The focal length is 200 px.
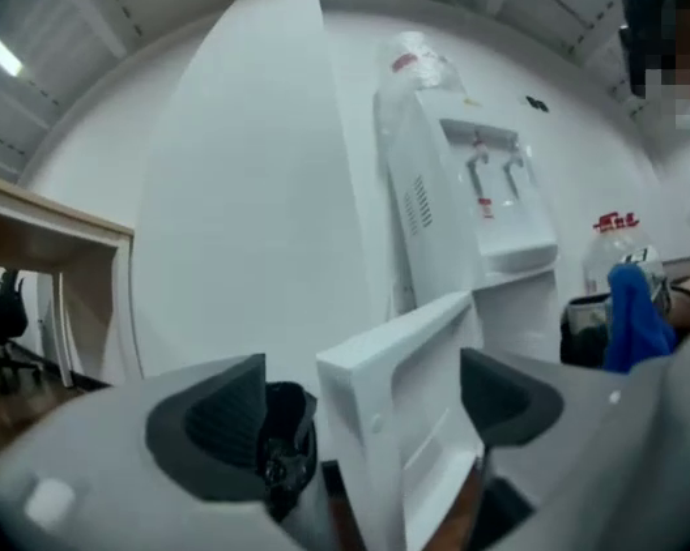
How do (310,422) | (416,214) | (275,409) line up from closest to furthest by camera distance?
1. (310,422)
2. (275,409)
3. (416,214)

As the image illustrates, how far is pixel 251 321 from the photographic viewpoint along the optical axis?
31.9cm

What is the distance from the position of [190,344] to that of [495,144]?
785mm

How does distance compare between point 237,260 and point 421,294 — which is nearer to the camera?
point 237,260

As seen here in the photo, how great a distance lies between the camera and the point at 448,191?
30.1 centimetres

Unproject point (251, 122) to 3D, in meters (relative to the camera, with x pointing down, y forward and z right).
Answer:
(-0.342, 0.348, -0.216)

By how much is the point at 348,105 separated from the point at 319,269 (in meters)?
0.689

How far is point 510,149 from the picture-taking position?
0.311 m

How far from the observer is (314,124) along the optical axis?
0.351m

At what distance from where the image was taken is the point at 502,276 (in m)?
0.280

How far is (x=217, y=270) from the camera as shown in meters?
0.322

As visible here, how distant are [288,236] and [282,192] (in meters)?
0.088

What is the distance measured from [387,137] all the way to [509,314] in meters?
0.591

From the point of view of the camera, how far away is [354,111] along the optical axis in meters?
0.591

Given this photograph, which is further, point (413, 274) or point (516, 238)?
point (413, 274)

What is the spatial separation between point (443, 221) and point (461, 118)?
9.62 inches

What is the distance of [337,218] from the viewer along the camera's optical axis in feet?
1.107

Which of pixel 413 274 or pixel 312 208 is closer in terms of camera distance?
pixel 312 208

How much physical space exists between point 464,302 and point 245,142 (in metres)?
0.519

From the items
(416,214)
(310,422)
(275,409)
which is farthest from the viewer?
(416,214)

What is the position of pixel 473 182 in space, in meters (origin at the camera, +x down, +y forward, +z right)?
(-0.187, 0.327, 0.261)

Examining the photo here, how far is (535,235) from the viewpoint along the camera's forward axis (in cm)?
32.1

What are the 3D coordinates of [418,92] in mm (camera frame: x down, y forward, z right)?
(-402, 310, 160)
